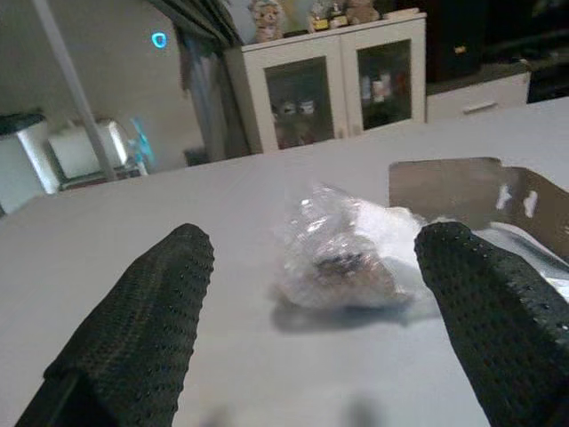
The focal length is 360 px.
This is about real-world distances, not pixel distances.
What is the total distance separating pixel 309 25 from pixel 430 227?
1361mm

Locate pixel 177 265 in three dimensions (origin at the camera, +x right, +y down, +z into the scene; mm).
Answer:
(-25, 11, 80)

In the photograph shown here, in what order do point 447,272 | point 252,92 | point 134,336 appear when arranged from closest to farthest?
point 134,336 < point 447,272 < point 252,92

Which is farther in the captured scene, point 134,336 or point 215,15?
point 215,15

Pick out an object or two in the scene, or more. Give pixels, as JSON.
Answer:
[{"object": "clear bag", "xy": [342, 253]}]

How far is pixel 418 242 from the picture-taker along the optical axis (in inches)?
4.01

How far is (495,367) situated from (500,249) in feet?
0.08

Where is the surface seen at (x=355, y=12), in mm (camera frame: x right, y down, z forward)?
(237, -719, 1285)

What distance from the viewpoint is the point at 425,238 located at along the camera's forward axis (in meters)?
0.10

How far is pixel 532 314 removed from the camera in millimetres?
60

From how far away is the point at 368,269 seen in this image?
0.19 m

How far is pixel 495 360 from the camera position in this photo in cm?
6.9

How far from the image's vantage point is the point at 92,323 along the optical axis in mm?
63

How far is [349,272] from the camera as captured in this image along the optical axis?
0.642 feet

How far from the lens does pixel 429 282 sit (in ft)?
0.32

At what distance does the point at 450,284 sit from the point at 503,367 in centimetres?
2.3

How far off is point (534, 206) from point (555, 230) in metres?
0.02

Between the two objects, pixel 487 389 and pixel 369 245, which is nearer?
pixel 487 389
